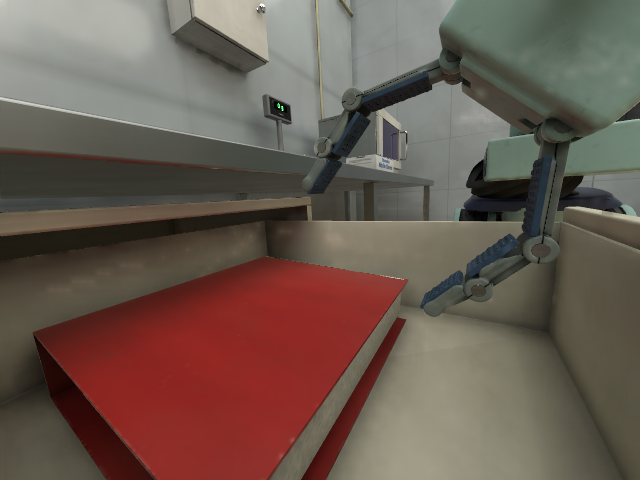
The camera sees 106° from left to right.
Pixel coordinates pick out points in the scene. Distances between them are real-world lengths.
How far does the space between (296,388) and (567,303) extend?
11.76 inches

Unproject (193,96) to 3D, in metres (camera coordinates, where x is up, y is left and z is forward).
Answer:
(0.578, 0.510, 0.978)

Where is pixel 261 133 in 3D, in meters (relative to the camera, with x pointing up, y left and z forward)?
(0.568, 0.312, 1.295)

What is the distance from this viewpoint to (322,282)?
34.7cm

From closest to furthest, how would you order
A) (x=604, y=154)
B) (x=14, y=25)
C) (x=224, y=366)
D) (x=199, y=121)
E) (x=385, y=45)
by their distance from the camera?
(x=224, y=366) < (x=604, y=154) < (x=14, y=25) < (x=199, y=121) < (x=385, y=45)

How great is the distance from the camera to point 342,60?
2.01 metres

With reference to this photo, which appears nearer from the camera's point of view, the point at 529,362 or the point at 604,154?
the point at 529,362

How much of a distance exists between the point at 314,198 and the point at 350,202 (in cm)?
60.9

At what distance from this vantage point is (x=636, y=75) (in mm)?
98

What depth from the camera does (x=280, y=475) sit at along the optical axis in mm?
132

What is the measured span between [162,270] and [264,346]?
10.27 inches

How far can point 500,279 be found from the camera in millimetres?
155

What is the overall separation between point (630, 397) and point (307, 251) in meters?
0.42

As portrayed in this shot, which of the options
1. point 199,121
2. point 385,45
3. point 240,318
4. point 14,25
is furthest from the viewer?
point 385,45

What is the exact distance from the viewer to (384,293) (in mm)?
306

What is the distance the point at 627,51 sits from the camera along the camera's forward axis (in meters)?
0.10

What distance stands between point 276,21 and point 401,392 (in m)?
1.79

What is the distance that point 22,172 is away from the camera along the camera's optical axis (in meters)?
0.22

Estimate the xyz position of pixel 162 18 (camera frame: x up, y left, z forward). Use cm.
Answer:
(79.5, 56.5, 87.1)

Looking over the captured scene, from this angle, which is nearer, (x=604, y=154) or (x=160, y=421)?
(x=160, y=421)

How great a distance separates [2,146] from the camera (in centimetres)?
14.9

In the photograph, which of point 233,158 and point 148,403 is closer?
point 148,403

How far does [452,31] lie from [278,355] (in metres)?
0.23
